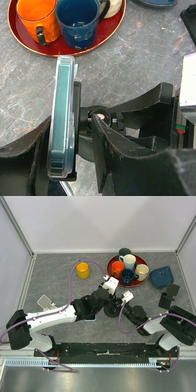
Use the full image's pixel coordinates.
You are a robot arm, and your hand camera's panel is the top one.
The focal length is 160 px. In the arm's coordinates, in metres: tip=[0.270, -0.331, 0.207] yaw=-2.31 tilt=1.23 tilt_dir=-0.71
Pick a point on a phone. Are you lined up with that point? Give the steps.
Phone: pixel (62, 119)
Where the gripper would land if lowered vertically: (73, 119)
Gap right in the image ~ 0.001 m
Gap up in the image ~ -0.013 m
Image right, in the arm's axes = (cos(yaw), sin(yaw)) = (cos(-2.31), sin(-2.31)) = (-0.674, -0.739)
Image up, in the arm's axes = (-sin(yaw), cos(yaw)) = (0.739, -0.674)
Move = gap right * image right + gap up * image up = 0.001 * (-0.674, -0.739) + (-0.013) * (0.739, -0.674) = (-0.010, 0.008) m
Target = tip + move = (0.270, -0.331) + (-0.010, 0.008) = (0.260, -0.323) m
Distance to move = sqrt((-0.010)**2 + 0.008**2) = 0.013 m
Lined up (within 0.02 m)? 0.013 < 0.02, so yes
